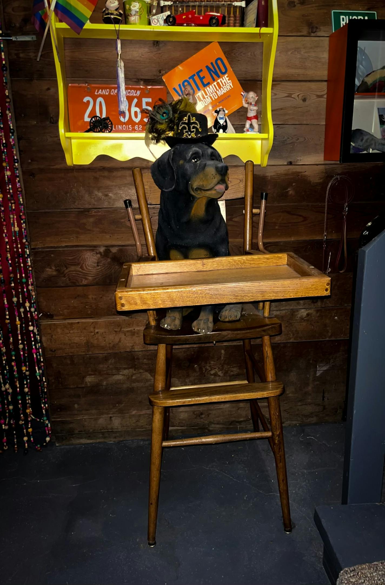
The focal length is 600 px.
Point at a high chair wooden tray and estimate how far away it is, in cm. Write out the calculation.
Pixel: (217, 281)
Endpoints: (117, 288), (326, 275)
Apparent size = √((326 − 117)² + (288 − 275)²) = 209 px
Actual size ≈ 51.7 cm
Distance from the camera = focal length × actual size / apparent size = 600 × 51.7 / 209 = 148.4 cm
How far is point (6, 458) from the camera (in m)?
2.060
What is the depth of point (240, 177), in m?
1.867
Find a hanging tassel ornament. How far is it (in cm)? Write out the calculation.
Pixel: (120, 81)
Endpoints: (118, 37), (123, 114)
Apparent size = √((123 − 118)² + (114 − 37)²) = 77 px
Actual size ≈ 22.1 cm
Distance from the camera = focal length × actual size / apparent size = 600 × 22.1 / 77 = 172.2 cm
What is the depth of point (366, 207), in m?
2.071
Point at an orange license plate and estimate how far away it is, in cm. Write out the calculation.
Pixel: (108, 105)
Endpoints: (68, 107), (165, 99)
Apparent size = √((165 − 68)² + (107 − 99)²) = 97 px
Actual size ≈ 29.7 cm
Distance from the camera = focal length × actual size / apparent size = 600 × 29.7 / 97 = 183.7 cm
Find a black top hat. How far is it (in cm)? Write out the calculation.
Pixel: (191, 130)
Endpoints: (164, 137), (217, 134)
Apparent size = √((217 − 164)² + (137 − 134)²) = 53 px
Actual size ≈ 14.3 cm
Distance from the camera = focal length × actual size / apparent size = 600 × 14.3 / 53 = 161.9 cm
